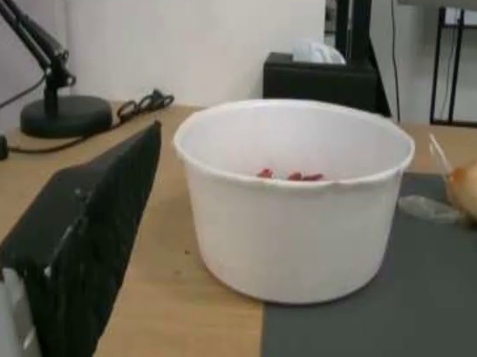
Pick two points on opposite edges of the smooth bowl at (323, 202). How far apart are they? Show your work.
Actual span ≈ 17.8 cm
Edge pixels: (190, 202), (396, 202)
Span in the image = 396 - 190 = 206 px
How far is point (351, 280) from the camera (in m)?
0.369
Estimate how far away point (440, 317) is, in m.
0.359
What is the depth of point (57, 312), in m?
0.078
